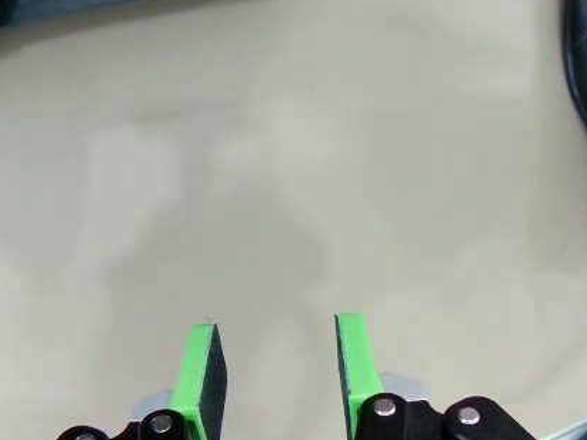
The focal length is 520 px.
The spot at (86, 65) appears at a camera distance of 0.31 m.
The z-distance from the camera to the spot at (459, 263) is 0.38 m.
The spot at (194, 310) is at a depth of 0.34 m.
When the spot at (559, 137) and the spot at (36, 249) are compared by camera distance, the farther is the spot at (559, 137).
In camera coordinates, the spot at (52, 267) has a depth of 0.32 m.
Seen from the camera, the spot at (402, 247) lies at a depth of 0.37 m.
